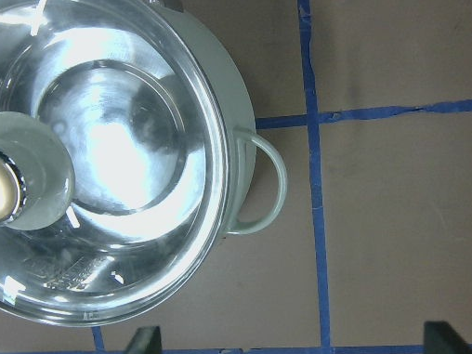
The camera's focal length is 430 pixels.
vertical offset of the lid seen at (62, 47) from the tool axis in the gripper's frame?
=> up: 14.0 cm
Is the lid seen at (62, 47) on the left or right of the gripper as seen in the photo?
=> left
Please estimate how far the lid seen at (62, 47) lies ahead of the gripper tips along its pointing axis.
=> 17.7 cm
